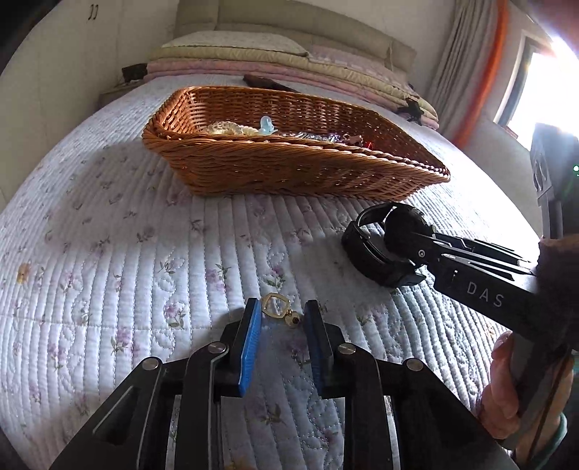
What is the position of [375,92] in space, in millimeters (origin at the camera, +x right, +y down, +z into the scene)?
(502, -854, 936)

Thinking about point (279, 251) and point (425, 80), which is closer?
point (279, 251)

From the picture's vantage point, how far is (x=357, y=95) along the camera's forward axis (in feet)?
3.05

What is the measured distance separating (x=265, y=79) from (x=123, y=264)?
75.1cm

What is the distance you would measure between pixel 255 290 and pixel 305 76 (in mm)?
1098

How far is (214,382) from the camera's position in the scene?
6.1cm

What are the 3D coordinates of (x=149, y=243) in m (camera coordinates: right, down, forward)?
(-0.090, -0.003, 0.131)

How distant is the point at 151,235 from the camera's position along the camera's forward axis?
0.444 ft

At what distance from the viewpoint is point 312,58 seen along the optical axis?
786 millimetres

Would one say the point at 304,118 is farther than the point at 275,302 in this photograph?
Yes

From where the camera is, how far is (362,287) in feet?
0.47

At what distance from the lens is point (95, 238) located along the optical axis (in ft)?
0.39

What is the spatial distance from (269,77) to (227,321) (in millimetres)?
1061

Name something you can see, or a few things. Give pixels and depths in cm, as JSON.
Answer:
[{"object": "quilted bed", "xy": [119, 275], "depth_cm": 11.0}, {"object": "gold earring", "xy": [278, 307], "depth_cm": 12.3}]

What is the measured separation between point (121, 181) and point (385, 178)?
0.804 feet

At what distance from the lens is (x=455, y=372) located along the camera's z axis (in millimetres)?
109

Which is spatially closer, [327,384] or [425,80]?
[327,384]

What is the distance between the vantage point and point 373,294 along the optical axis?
0.14 metres
